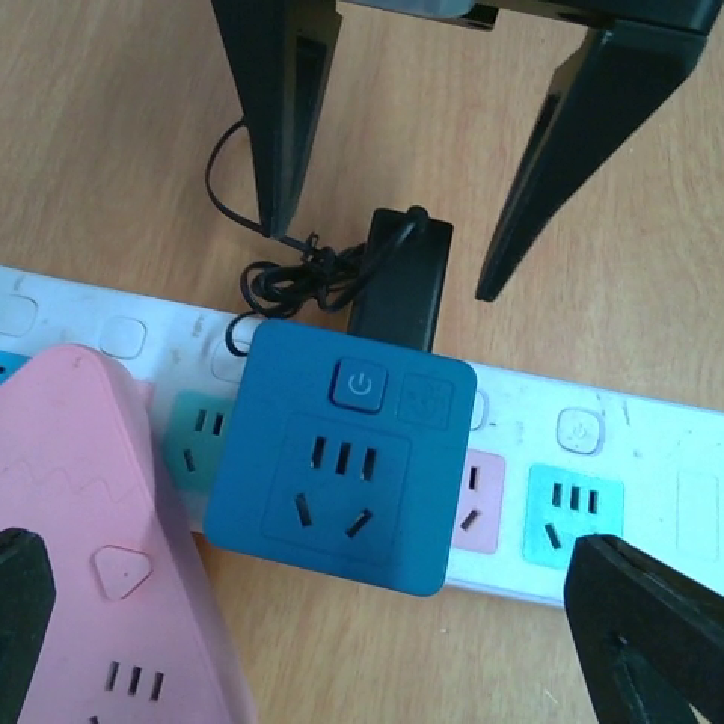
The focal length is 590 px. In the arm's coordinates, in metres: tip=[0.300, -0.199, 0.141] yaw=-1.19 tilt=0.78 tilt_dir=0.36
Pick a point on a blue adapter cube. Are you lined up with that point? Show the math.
Blue adapter cube: at (338, 481)
Spot straight below the gripper: (306, 564)
Gap right in the picture: about 0.008 m
Gap up in the picture: about 0.019 m
Picture right, in the arm's axes = (cos(yaw), sin(yaw)) = (cos(-1.19), sin(-1.19)) = (0.372, -0.928)
Picture up, in the arm's axes = (-sin(yaw), cos(yaw)) = (0.928, 0.372)
Move = gap right * picture right + gap up * picture up = 0.008 * (0.372, -0.928) + 0.019 * (0.928, 0.372) = (0.021, 0.000) m
Target = tip + move = (0.300, -0.199) + (0.021, 0.000) = (0.321, -0.199) m
Length of the move = sqrt(0.021^2 + 0.000^2) = 0.021 m
Lined up (within 0.02 m)? 0.021 >= 0.02, so no
